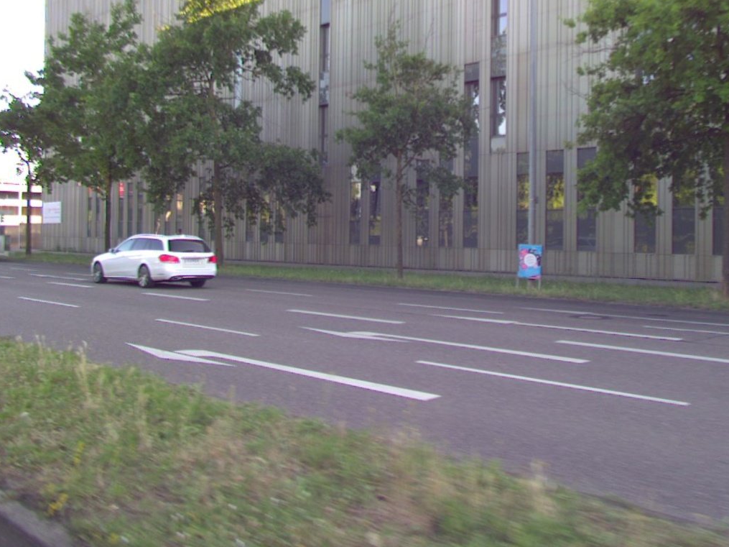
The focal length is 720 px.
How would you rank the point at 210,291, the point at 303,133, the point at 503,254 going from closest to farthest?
the point at 210,291, the point at 503,254, the point at 303,133

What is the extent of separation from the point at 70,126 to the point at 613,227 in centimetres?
2699

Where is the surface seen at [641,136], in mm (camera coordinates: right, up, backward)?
(6855, 3274, -17091)

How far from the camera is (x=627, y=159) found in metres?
17.1

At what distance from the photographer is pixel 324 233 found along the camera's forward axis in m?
35.2

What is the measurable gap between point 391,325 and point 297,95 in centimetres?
1952

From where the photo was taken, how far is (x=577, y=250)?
2558cm

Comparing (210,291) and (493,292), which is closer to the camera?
(493,292)

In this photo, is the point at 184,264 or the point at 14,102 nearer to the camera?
the point at 184,264

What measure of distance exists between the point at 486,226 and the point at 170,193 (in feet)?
45.6

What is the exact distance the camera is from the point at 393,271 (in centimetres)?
2680

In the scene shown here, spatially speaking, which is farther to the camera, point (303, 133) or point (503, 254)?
point (303, 133)

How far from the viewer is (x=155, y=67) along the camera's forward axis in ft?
89.5

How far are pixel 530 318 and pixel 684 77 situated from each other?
5.77m

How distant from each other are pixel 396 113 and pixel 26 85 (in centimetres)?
2239

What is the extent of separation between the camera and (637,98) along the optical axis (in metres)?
15.0

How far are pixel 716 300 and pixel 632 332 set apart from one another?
4.99 meters

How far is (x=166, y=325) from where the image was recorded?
11.7m

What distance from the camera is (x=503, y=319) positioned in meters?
13.6

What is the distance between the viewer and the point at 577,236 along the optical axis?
25.5m

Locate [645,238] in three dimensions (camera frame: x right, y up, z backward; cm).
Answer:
(954, 112, -2373)

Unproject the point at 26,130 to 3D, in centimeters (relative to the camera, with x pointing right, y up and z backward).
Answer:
(-1952, 808, -4236)

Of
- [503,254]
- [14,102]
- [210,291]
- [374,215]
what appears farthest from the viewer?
[14,102]
